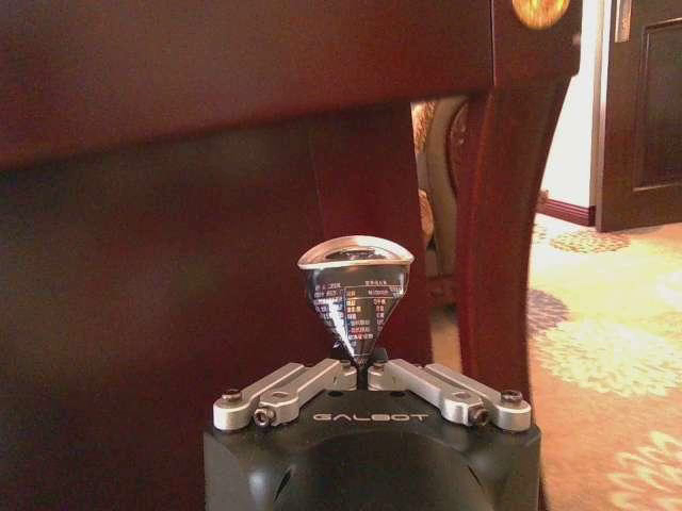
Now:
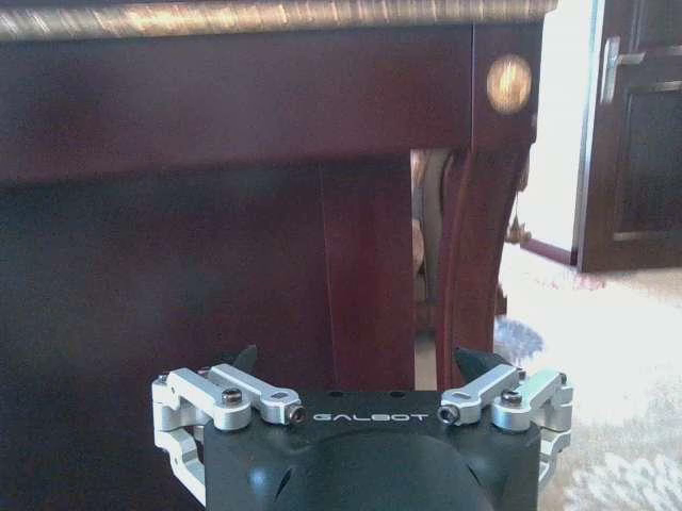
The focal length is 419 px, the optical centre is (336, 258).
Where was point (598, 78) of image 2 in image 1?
[611, 13]
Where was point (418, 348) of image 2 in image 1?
[435, 326]
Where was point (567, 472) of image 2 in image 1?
[608, 454]
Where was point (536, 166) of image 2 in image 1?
hidden
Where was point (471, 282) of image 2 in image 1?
[498, 255]
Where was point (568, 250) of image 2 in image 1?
[585, 208]
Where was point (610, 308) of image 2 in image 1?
[635, 267]
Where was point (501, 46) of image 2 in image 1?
out of view
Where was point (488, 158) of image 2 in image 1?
[514, 98]
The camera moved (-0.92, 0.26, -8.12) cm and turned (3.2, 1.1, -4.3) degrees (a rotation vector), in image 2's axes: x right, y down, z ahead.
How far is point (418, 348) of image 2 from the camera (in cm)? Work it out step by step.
Same point in image 1: (435, 326)
Lens distortion: small
With the camera's turn undone = (435, 326) rotated by (-3.2, -1.1, 4.3) degrees = (421, 357)
Disparity in y = 357 - 348 = 9 px, too small to triangulate
Depth by eye ≈ 129.1 cm
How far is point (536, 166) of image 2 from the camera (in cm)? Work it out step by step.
Same point in image 1: hidden, so can't triangulate
Depth by eye ≈ 224.9 cm
